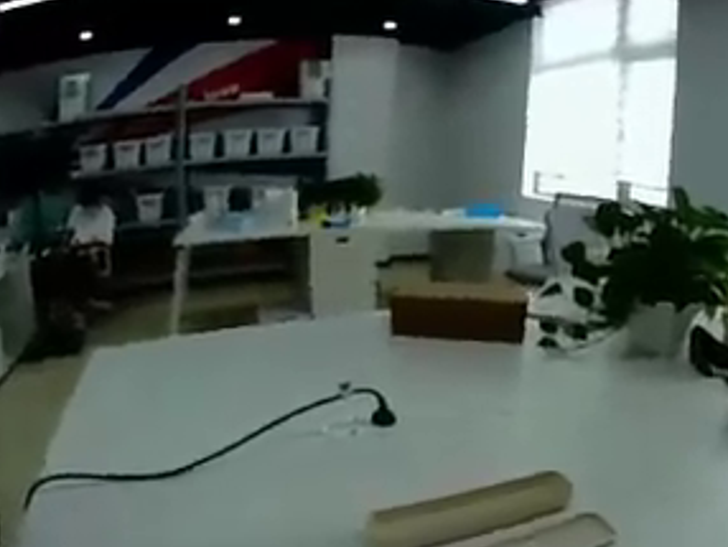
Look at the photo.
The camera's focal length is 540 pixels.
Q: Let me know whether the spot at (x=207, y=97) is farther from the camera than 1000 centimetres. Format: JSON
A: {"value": false}
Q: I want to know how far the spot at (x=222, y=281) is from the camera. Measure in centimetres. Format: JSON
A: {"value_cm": 553.3}
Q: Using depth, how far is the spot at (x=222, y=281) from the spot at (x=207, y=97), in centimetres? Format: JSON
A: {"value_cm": 223.0}
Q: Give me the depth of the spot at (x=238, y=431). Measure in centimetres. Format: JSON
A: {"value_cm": 78.4}
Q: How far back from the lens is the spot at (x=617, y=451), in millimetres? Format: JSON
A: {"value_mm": 654}
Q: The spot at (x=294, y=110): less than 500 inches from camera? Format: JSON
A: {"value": true}
